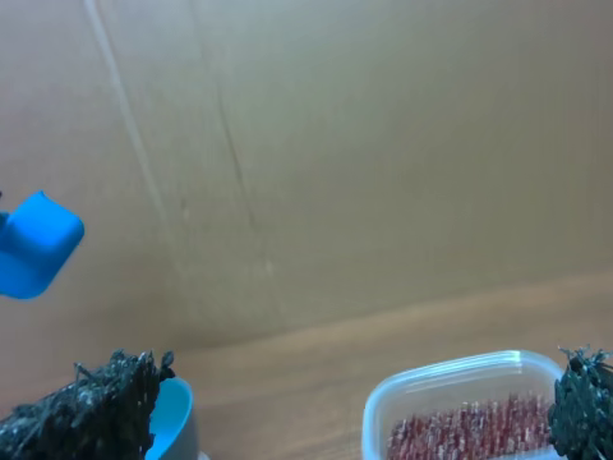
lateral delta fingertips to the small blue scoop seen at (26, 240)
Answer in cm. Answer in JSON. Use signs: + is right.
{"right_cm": -27.3}
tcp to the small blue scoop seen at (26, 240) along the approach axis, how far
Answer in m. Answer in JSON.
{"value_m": 0.224}
